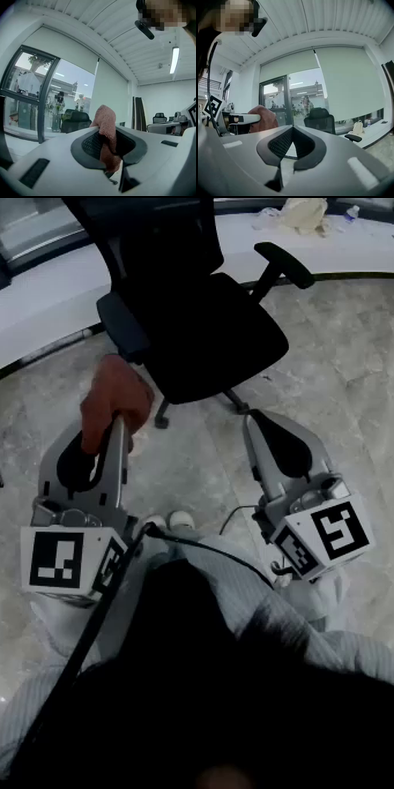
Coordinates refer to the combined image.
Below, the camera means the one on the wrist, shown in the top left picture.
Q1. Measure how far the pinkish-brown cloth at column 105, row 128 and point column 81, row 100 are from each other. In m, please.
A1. about 1.21 m

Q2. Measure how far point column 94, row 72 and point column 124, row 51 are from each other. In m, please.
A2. about 1.27 m

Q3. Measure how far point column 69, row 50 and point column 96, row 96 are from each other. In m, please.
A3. about 1.21 m

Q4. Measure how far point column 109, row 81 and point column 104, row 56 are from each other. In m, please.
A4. about 0.80 m

